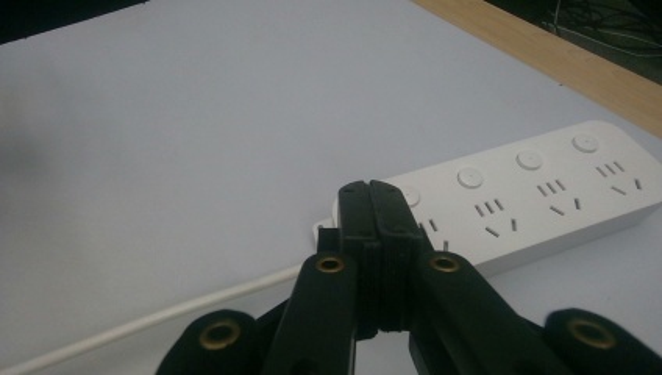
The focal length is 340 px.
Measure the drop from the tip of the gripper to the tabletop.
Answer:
4.2 in.
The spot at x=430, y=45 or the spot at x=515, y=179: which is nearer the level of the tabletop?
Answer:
The spot at x=430, y=45.
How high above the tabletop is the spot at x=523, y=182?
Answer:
1.3 in.
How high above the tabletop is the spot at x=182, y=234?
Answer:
0.0 in.
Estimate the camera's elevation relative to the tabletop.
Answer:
8.0 in.
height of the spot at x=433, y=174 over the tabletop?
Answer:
1.3 in.
